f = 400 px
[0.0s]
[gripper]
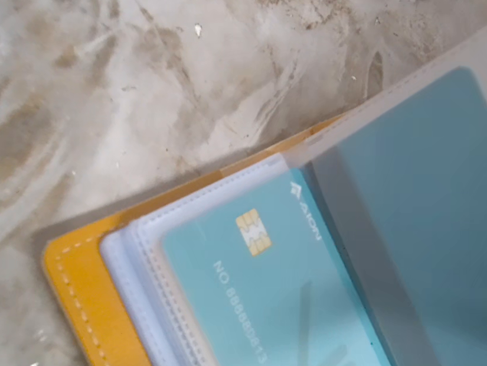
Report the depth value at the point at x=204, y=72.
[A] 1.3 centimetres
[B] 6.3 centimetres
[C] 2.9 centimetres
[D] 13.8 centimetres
D
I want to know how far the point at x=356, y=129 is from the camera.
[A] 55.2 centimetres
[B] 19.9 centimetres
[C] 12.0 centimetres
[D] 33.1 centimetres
C
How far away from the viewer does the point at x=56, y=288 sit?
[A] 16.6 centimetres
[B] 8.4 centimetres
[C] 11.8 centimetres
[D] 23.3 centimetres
B
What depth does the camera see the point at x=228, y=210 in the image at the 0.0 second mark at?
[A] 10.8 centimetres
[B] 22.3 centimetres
A
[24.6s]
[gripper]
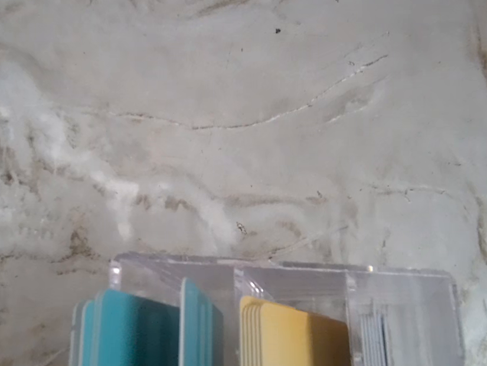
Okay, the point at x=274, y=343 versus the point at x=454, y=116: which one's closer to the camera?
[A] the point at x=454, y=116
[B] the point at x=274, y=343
B
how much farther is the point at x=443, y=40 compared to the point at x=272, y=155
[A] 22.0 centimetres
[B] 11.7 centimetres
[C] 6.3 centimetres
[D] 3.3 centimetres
D
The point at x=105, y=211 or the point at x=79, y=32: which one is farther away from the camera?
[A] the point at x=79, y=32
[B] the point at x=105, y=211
A
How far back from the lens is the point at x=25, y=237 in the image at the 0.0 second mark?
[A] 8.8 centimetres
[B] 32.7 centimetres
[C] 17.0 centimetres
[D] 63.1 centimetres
A
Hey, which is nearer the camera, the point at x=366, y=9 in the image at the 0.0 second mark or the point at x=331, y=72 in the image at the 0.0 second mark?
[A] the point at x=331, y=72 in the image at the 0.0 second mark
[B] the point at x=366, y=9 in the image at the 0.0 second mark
A
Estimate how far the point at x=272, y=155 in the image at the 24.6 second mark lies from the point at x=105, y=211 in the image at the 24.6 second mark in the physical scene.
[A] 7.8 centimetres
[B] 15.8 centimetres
A
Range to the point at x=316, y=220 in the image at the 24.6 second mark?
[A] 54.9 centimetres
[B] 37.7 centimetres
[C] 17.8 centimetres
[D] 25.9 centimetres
C
